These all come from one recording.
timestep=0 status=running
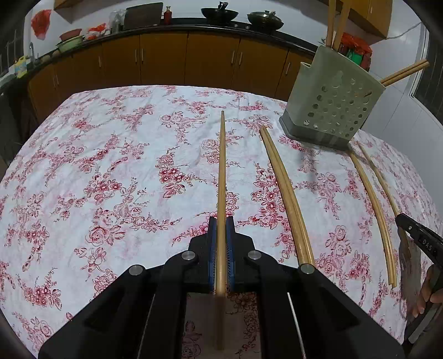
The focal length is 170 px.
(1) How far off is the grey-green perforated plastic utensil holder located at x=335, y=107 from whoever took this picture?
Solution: It's 182 mm away.
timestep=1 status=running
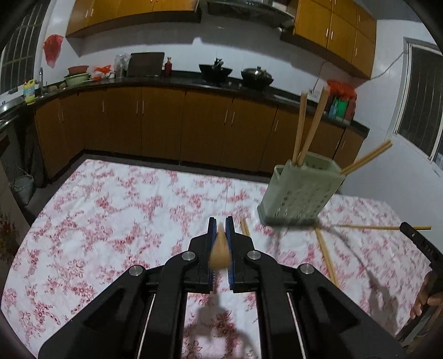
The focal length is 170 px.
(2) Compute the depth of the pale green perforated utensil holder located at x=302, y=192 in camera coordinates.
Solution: 278 mm.
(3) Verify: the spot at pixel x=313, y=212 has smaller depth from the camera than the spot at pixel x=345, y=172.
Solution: No.
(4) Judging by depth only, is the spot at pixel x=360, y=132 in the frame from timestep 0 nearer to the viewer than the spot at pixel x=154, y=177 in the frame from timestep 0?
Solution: No.
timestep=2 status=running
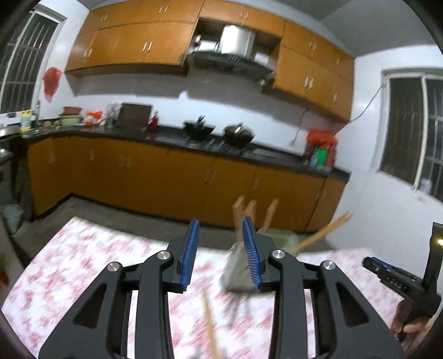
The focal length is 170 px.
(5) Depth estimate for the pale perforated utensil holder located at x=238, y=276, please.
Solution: Its depth is about 303 mm.
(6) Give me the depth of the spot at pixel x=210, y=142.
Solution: Around 1591 mm.
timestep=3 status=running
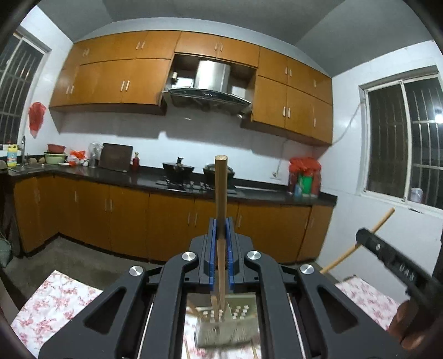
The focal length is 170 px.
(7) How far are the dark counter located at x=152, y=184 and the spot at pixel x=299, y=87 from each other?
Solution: Just about 1899 mm.
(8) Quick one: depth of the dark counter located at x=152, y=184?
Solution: Somewhere near 1359 mm.
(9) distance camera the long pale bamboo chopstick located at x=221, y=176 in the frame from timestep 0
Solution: Roughly 158 mm.
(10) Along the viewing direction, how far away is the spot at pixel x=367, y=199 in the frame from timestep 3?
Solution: 1213 mm.
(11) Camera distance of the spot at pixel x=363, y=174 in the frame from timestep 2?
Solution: It's about 1368 mm away.
